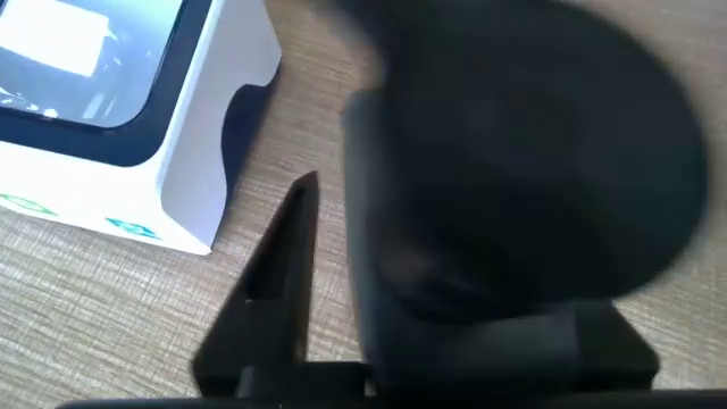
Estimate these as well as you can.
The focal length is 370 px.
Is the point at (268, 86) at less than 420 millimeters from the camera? yes
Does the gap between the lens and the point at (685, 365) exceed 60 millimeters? yes
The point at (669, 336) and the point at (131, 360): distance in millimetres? ~223 millimeters
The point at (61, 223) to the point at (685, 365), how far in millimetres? ~277 millimeters
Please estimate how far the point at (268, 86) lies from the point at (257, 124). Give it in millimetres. ~22 millimeters
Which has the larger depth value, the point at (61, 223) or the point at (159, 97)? the point at (61, 223)
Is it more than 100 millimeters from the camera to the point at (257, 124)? yes
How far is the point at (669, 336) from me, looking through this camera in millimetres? ~150 millimeters
